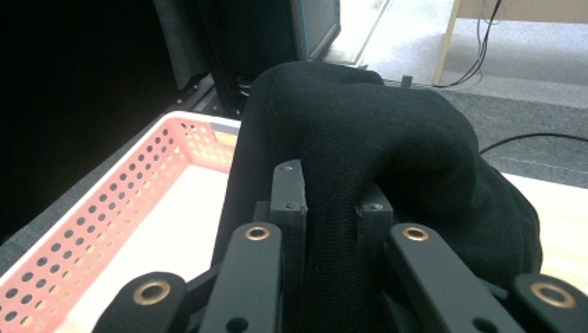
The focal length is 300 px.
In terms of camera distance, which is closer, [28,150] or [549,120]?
[28,150]

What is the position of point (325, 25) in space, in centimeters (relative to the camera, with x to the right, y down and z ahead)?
(17.7, -78.3, 167.5)

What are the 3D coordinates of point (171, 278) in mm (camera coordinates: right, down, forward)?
(-24, 22, 60)

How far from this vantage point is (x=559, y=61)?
4.839 feet

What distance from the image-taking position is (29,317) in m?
0.277

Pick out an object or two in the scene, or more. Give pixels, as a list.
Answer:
- black cloth (387, 160)

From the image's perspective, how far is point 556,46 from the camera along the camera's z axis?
1.557 m

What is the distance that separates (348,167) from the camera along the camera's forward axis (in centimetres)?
8.1

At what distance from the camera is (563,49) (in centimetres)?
153.3

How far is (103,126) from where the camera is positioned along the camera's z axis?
1080 millimetres

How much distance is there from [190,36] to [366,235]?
54.26 inches

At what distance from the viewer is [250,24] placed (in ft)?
4.431

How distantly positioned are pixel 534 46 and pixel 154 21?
185.0 cm

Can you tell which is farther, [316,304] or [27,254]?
[27,254]

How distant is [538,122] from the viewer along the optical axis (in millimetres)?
1245

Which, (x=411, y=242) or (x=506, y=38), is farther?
(x=506, y=38)

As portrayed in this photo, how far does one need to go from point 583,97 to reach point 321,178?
5.812ft

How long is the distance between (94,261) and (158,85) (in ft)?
3.388
